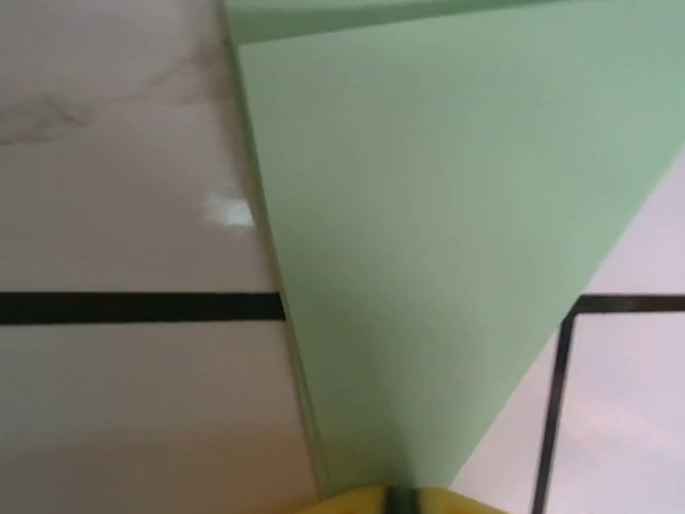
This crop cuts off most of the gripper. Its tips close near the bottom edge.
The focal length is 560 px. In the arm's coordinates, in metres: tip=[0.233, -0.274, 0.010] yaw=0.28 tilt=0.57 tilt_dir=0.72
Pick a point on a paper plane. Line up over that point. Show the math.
Paper plane: pixel (440, 208)
Going straight down, the gripper lands at: (394, 504)
Gap right in the image ≈ 0.007 m
Gap up in the image ≈ 0.050 m
Image right, in the arm's axes = (cos(yaw), sin(yaw)) = (cos(0.28), sin(0.28)) = (0.961, 0.276)
Image up, in the arm's axes = (-sin(yaw), cos(yaw)) = (-0.276, 0.961)
Move = gap right × image right + gap up × image up = 0.007 × (0.961, 0.276) + 0.050 × (-0.276, 0.961) = (-0.007, 0.050) m
Target = tip + move = (0.233, -0.274) + (-0.007, 0.050) = (0.226, -0.224) m
Distance to move = √((-0.007)² + 0.050²) = 0.050 m
Lined up already (within 0.02 m)? 0.050 ≥ 0.02, so no
